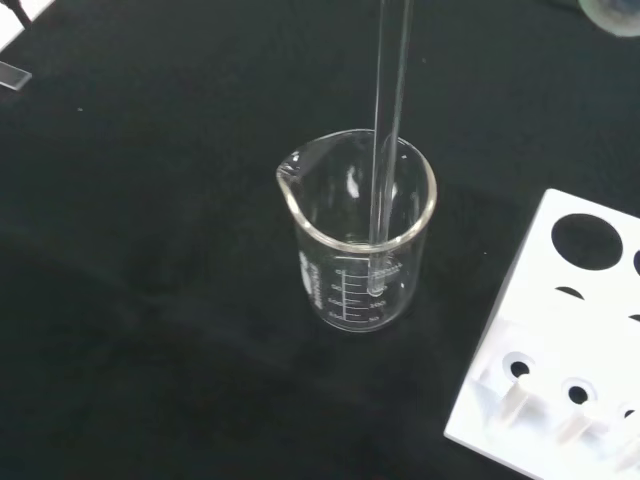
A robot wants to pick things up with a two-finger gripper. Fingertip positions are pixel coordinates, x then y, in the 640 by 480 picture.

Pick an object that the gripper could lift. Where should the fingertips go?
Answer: [[262, 217], [445, 224]]

